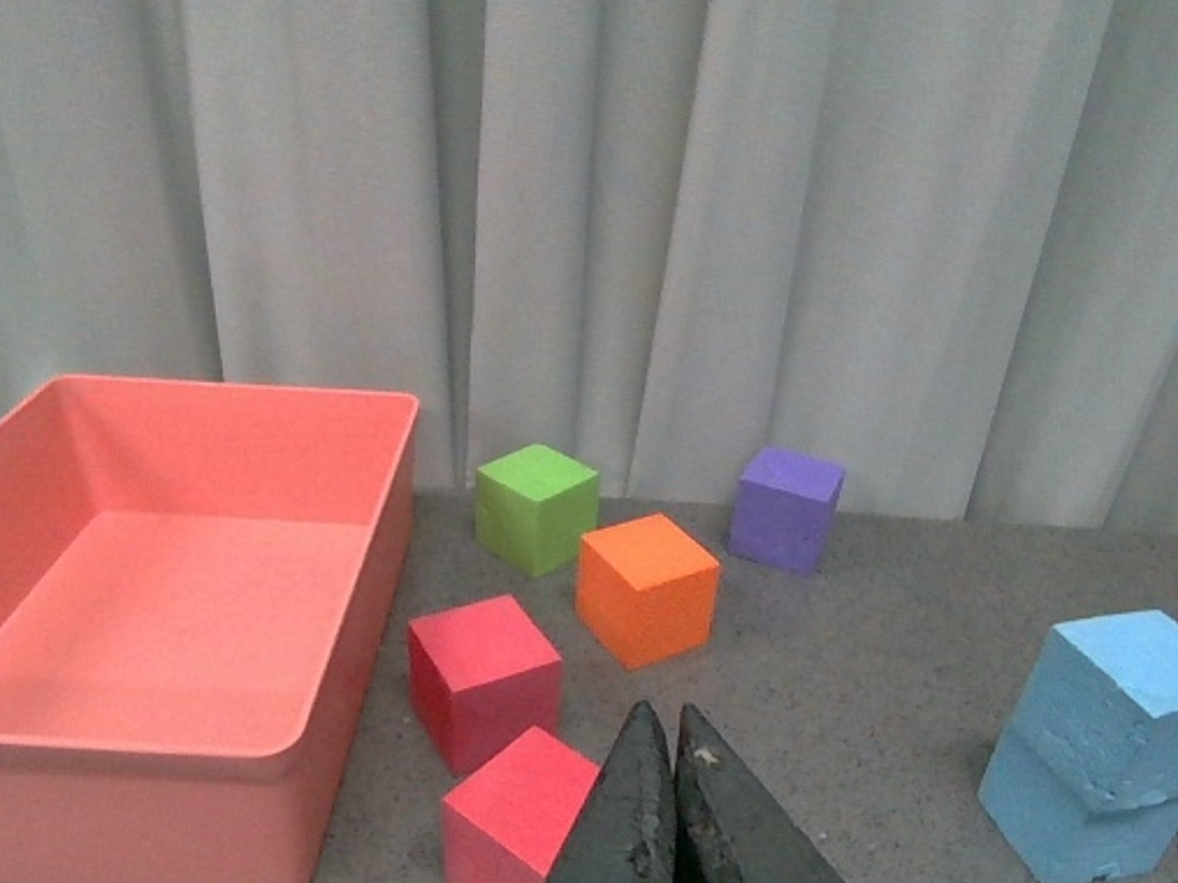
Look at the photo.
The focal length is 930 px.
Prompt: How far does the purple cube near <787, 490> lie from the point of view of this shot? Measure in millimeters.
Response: 622 mm.

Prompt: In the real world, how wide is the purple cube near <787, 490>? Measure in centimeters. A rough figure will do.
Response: 7 cm.

